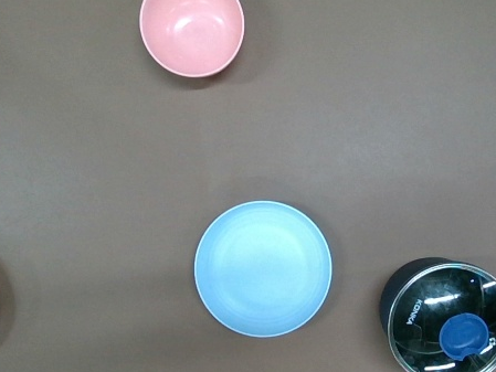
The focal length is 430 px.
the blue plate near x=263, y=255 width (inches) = 8
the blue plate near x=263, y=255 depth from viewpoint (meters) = 0.64
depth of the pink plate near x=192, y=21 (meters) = 0.60
